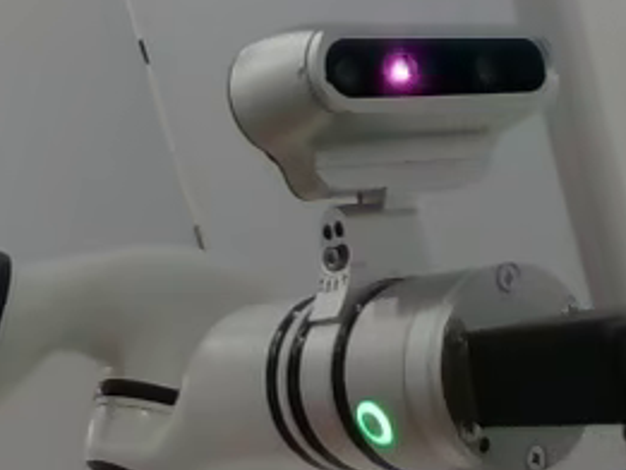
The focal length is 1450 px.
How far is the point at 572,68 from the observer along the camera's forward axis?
1.044m

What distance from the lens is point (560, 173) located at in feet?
3.529

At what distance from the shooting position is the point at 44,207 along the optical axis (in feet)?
3.546

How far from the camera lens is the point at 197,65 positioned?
1051 mm

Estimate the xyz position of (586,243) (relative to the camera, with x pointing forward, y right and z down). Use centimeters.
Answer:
(108.2, 20.5, 0.6)

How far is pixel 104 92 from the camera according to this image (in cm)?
107.3

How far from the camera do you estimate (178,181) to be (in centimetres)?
107.5

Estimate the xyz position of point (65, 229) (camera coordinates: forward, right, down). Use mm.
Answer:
(1081, -179, -4)

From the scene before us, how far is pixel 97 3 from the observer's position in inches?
42.00

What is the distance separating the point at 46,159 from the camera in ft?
3.540

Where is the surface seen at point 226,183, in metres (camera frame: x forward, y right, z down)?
(1.057, -0.062, -0.037)

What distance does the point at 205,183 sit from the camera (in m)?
1.060
